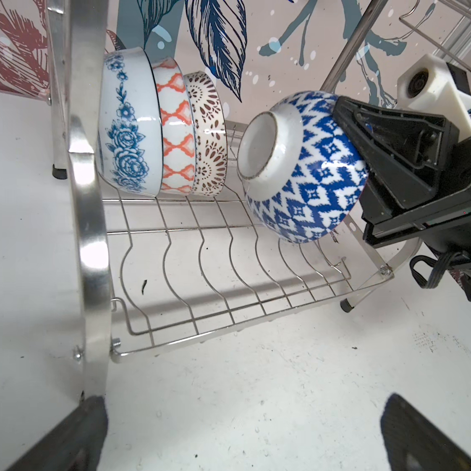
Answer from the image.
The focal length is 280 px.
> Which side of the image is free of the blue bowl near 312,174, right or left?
left
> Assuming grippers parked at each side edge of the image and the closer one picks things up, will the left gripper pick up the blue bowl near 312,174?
no
